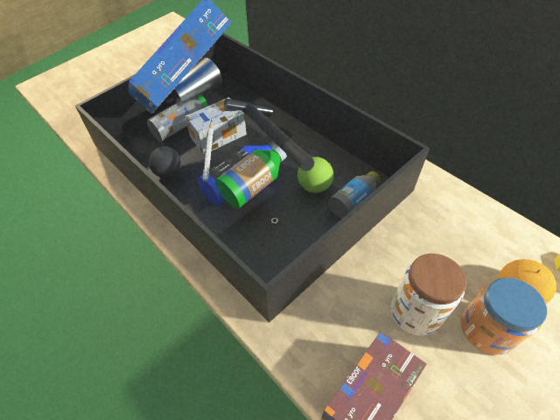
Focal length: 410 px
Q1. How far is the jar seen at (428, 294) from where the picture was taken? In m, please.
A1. 0.57 meters

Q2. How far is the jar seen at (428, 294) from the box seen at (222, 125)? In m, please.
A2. 0.54 meters

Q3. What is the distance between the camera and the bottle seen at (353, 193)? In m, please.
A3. 0.77 meters

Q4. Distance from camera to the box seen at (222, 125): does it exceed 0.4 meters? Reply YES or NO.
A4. YES

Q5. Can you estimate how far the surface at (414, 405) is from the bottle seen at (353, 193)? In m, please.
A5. 0.36 meters

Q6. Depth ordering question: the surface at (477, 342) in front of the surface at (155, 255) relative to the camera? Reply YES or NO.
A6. YES

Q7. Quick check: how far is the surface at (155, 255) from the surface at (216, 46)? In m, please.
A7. 0.97 meters

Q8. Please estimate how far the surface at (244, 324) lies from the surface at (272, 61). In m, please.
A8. 0.58 meters

